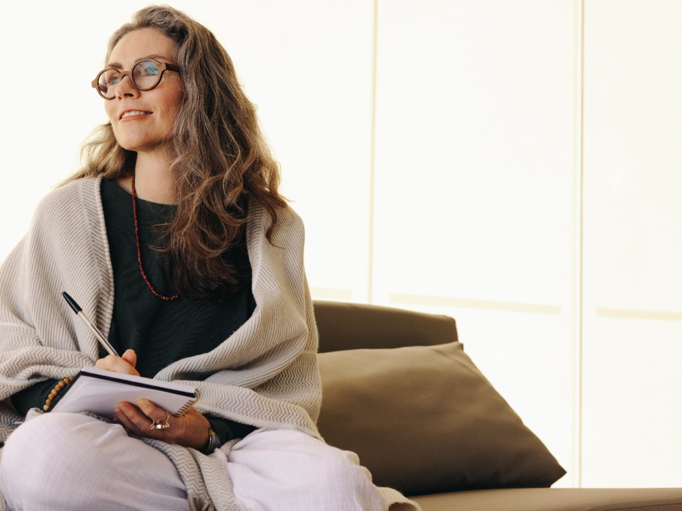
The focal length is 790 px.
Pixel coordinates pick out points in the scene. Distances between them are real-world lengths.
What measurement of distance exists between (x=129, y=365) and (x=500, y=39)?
2777 mm

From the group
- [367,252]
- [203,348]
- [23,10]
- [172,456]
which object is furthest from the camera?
[367,252]

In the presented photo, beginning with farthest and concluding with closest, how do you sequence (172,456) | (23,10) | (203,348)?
(23,10)
(203,348)
(172,456)

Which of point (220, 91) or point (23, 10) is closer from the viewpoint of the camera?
point (220, 91)

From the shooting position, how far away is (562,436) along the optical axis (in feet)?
11.7

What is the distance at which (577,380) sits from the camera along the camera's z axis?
356 cm

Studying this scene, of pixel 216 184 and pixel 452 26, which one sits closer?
pixel 216 184

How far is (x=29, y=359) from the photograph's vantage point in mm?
1229

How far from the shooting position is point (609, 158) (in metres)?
3.58

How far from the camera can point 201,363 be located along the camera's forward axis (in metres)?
1.32

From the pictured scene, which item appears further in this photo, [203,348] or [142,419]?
[203,348]

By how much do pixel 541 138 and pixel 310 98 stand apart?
113 centimetres

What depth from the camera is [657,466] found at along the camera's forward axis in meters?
3.55

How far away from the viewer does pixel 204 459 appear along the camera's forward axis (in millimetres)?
1152

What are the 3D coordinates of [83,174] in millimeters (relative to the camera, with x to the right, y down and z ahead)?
(-519, -164, 1589)

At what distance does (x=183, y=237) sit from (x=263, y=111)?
1.64 meters

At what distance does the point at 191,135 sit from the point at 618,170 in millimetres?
2607

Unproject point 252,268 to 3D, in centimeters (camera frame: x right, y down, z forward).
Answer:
(-17, 3, 149)

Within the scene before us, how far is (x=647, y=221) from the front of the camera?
3603 mm

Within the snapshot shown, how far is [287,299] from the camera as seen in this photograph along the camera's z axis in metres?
1.44

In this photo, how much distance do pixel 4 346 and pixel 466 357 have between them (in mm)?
1143

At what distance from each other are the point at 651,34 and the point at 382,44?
1.31 m

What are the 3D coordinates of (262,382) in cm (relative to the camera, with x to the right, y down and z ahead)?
(-14, 22, 138)
